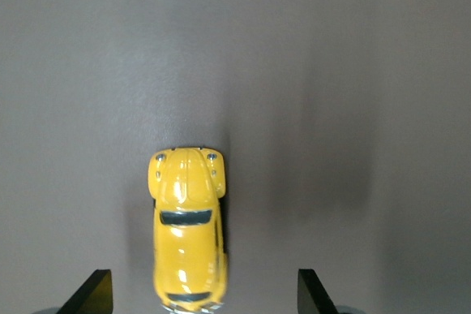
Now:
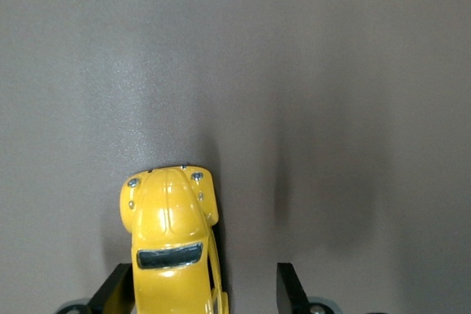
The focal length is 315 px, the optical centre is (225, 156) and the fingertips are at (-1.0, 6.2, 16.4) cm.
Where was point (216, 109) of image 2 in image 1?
[232, 103]
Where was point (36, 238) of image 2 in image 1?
[75, 194]
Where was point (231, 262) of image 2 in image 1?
[232, 227]
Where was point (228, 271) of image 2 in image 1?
[229, 233]
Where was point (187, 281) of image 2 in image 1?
[197, 237]
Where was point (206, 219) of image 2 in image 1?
[216, 191]
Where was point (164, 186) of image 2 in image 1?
[185, 162]
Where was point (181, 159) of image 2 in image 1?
[199, 142]
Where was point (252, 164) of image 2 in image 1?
[257, 151]
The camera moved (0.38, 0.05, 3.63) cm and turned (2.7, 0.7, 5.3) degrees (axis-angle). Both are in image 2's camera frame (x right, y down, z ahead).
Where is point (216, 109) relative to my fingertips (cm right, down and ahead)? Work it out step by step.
In image 1: (232, 103)
Lens distortion: small
Without the rotation = (232, 103) rotated by (-2.7, -0.7, -5.3) degrees = (224, 118)
Disparity in y = 118 - 109 = 9 px, too small to triangulate
Depth ≈ 16.6 cm
Right of the camera = (x - centre x) · depth / focal length = (216 - 225) · 16.6 / 315 = -0.5 cm
Down from the camera = (y - centre y) · depth / focal length = (109 - 156) · 16.6 / 315 = -2.5 cm
Offset = (right, down, depth) - fingertips = (-0.5, -2.5, 16.6) - (-1.0, 6.2, 16.4) = (0.5, -8.7, 0.2) cm
Between the fingers? no
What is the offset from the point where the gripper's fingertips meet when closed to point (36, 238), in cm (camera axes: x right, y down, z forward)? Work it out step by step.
In image 1: (75, 194)
Lens distortion: small
Without the rotation = (75, 194) rotated by (-2.7, -0.7, -5.3) degrees = (74, 224)
Disparity in x = 74 - 36 = 38 px
Pixels from centre = 74 - 225 = -151 px
Depth = (focal length · move right - pixels from centre · move ahead) / disparity = (315 · 0.38 - (-151) · 3.63) / 38 = (119.7 - (-548.13)) / 38 = 667.83 / 38 = 17.6 cm
Right of the camera = (x - centre x) · depth / focal length = (36 - 225) · 17.6 / 315 = -10.6 cm
Down from the camera = (y - centre y) · depth / focal length = (238 - 156) · 17.6 / 315 = 4.6 cm
Offset = (right, down, depth) - fingertips = (-10.6, 4.6, 17.6) - (-1.0, 6.2, 16.4) = (-9.6, -1.6, 1.2) cm
Between the fingers? no
